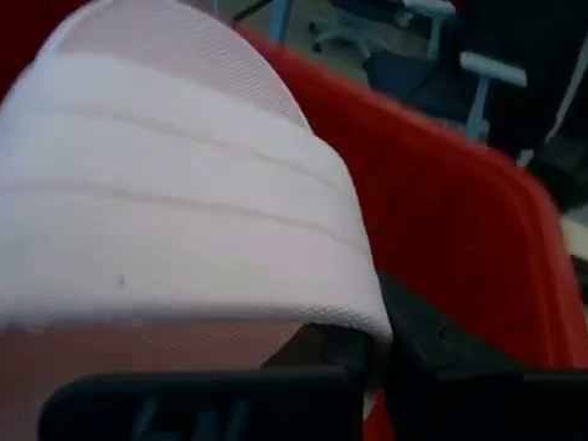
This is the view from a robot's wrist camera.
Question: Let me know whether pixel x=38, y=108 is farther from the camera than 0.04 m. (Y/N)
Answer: Y

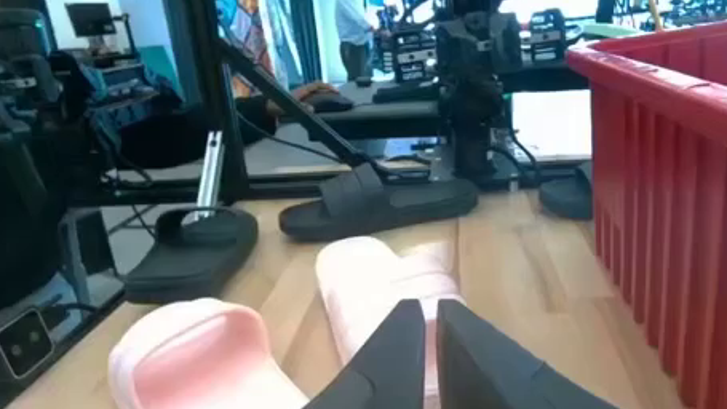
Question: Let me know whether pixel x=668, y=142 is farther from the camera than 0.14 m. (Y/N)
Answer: Y

